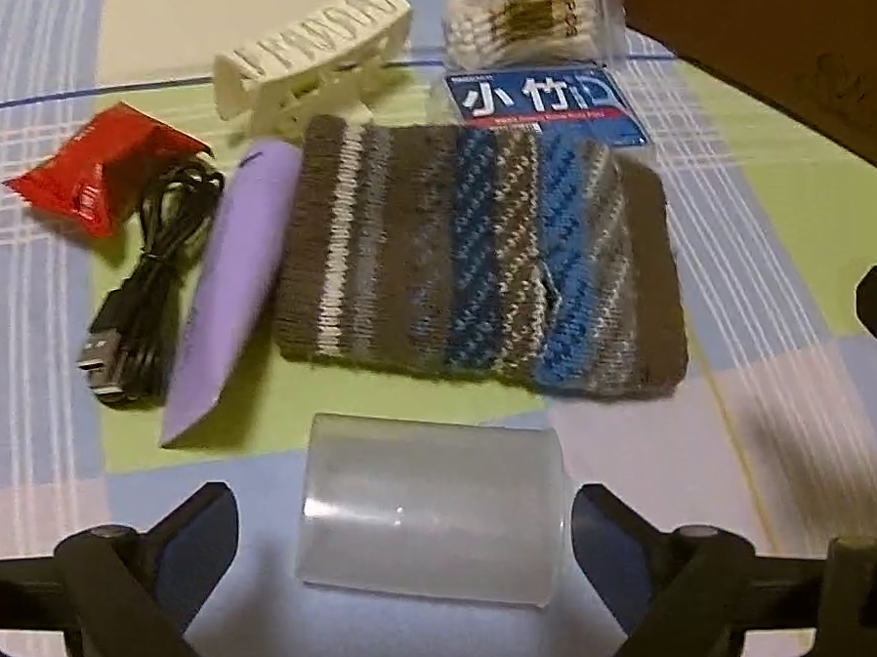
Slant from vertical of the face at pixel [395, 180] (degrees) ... 53°
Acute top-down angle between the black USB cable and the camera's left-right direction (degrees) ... 84°
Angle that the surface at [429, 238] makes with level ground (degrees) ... 14°
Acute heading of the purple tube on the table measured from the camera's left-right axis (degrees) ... 83°
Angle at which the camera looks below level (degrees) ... 60°
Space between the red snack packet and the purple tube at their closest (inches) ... 0.8 inches
